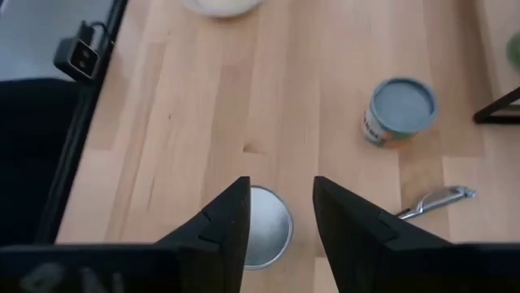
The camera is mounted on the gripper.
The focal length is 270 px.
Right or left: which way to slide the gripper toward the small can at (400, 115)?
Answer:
right
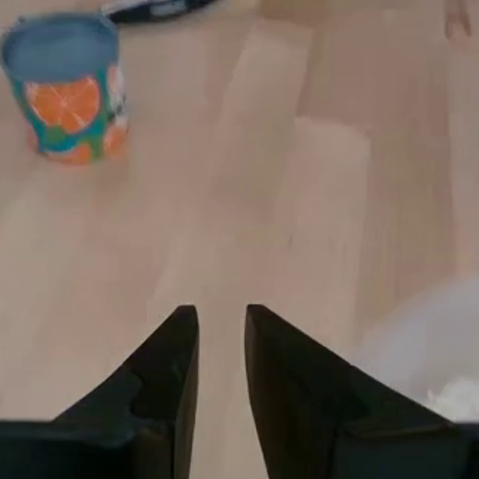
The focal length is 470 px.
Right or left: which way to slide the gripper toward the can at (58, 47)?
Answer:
left
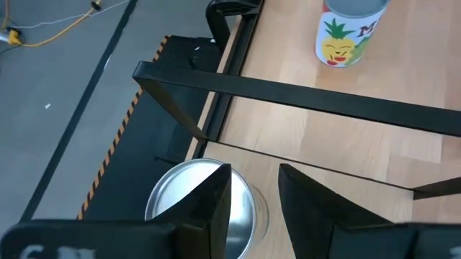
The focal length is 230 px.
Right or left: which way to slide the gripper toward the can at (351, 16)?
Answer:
right
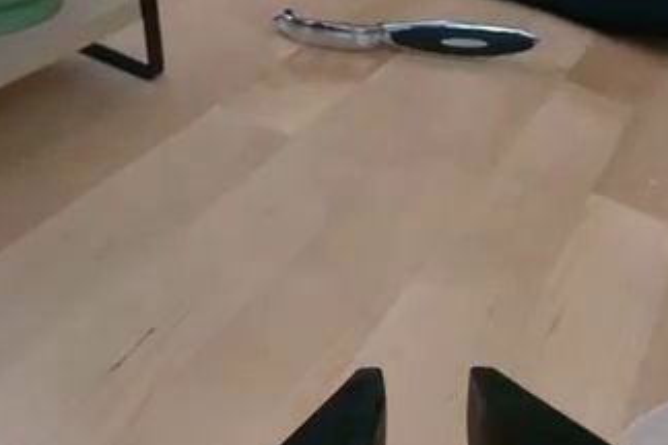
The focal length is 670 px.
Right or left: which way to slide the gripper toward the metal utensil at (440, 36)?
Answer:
right
